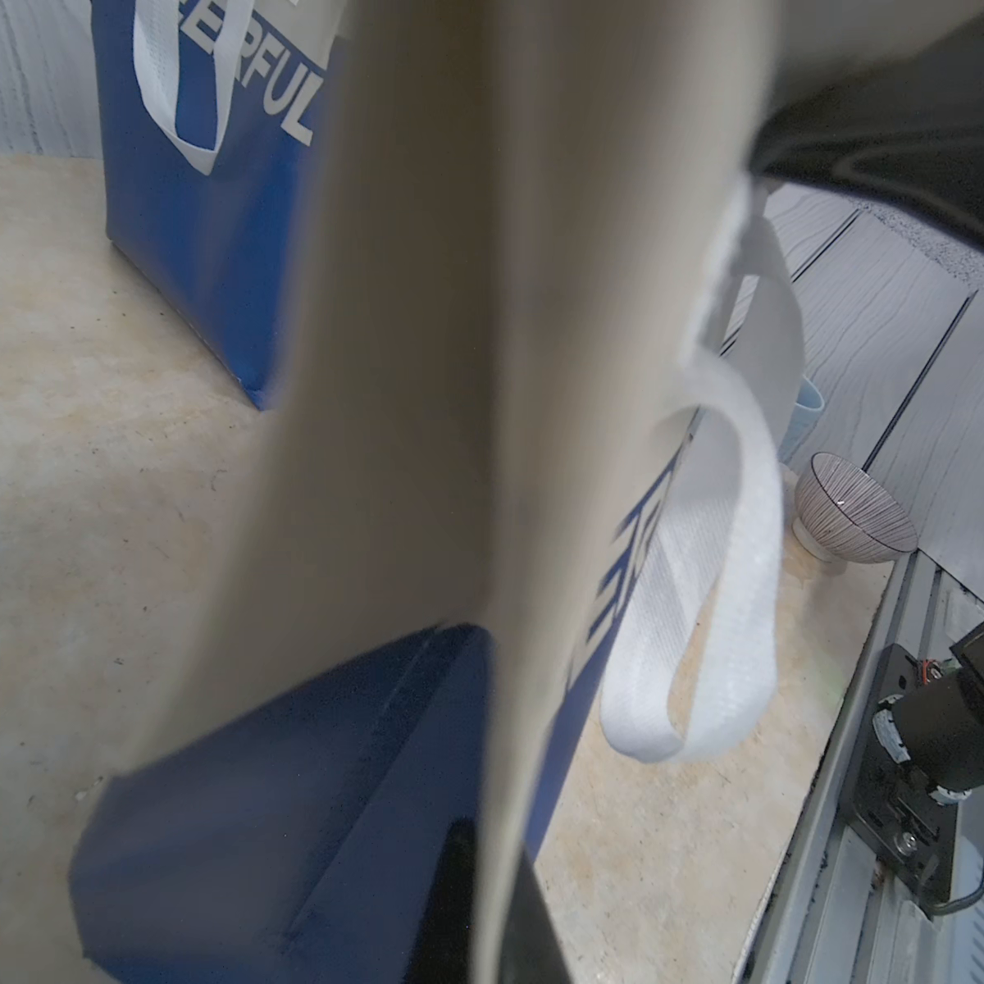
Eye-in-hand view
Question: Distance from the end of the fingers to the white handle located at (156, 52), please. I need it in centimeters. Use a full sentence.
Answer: Measured at the fingertips, my distance to the white handle located at (156, 52) is 35.9cm.

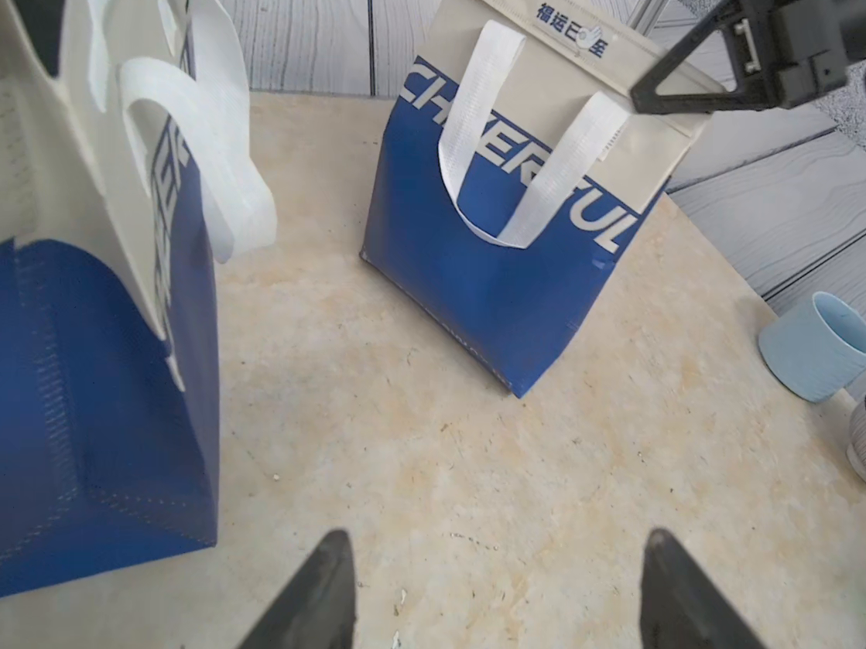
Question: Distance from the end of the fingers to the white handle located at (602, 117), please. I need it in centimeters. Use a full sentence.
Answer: Measured at the fingertips, my distance to the white handle located at (602, 117) is 26.2cm.

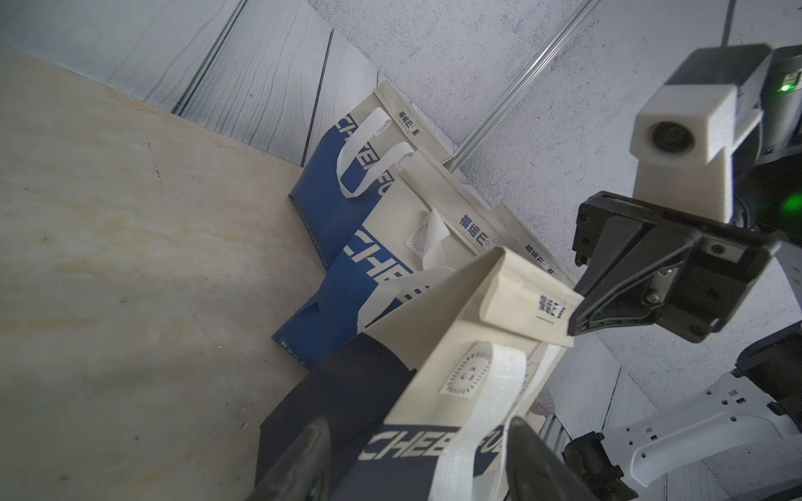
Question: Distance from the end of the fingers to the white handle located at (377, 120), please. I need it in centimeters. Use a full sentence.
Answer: Measured at the fingertips, my distance to the white handle located at (377, 120) is 41.7cm.

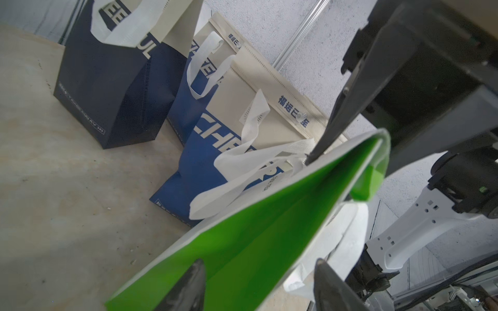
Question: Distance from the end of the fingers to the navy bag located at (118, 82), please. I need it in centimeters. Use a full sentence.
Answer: Measured at the fingertips, my distance to the navy bag located at (118, 82) is 26.6cm.

